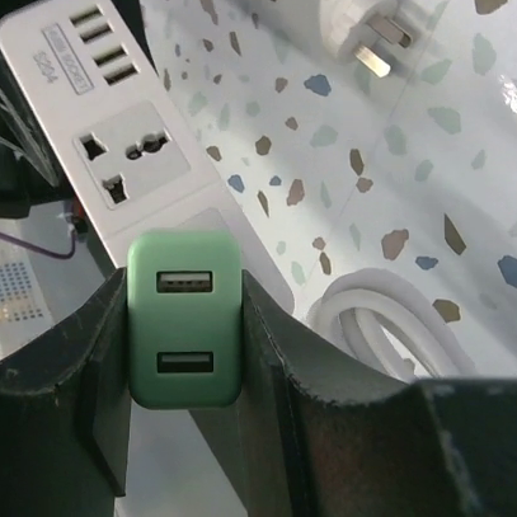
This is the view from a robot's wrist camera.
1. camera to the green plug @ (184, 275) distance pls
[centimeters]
~10.6 cm
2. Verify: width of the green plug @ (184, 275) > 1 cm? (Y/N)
Y
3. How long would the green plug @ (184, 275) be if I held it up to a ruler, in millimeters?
~39 mm
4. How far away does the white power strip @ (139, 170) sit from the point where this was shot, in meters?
~0.169 m
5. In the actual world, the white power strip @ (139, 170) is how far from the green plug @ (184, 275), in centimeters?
~7.1 cm
